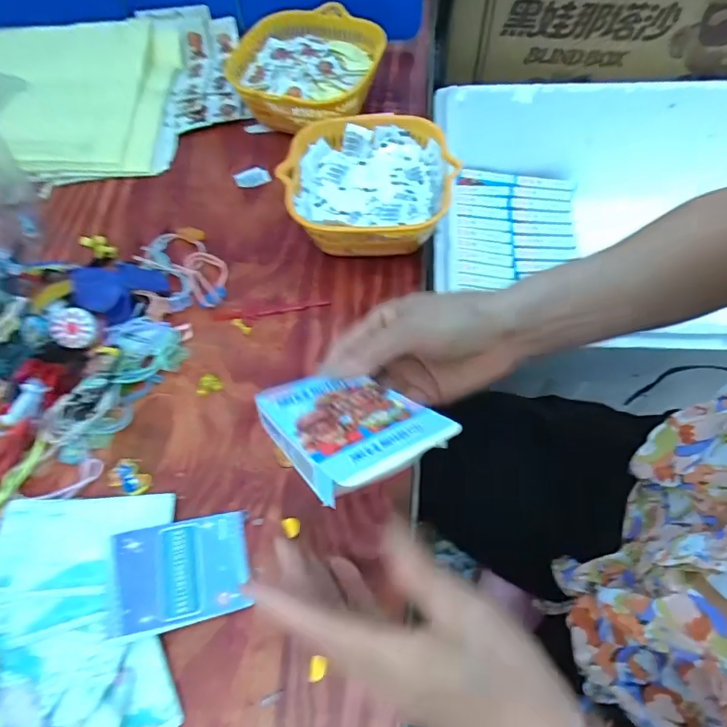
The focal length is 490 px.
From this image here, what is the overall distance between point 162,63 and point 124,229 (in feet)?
0.75

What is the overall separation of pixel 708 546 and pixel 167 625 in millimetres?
303

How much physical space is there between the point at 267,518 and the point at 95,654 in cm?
12.4

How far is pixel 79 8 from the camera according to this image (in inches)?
23.98

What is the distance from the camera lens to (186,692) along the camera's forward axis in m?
0.30

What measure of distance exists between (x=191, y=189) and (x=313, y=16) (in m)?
0.23

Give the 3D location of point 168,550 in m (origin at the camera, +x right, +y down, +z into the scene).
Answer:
(-0.129, 0.124, 0.323)

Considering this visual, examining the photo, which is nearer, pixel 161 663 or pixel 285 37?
pixel 161 663

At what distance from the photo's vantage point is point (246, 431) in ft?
1.22

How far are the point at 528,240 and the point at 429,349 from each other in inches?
19.62

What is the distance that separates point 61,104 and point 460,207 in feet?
1.72

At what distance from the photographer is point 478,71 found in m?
0.70

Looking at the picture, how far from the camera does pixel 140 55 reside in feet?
1.79

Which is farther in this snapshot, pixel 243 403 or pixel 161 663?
pixel 243 403

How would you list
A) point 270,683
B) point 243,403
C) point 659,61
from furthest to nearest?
1. point 659,61
2. point 243,403
3. point 270,683

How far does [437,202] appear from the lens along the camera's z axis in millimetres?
427

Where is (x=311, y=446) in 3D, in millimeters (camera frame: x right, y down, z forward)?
(-26, 40, 238)

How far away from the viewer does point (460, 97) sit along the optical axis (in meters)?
0.68

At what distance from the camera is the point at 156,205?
48.8 centimetres

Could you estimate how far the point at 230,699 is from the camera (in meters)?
0.29

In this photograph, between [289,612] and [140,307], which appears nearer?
[289,612]

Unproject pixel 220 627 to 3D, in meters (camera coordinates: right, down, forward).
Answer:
(-0.091, 0.167, 0.310)

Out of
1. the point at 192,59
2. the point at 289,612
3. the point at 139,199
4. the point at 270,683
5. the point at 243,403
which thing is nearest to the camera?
the point at 289,612
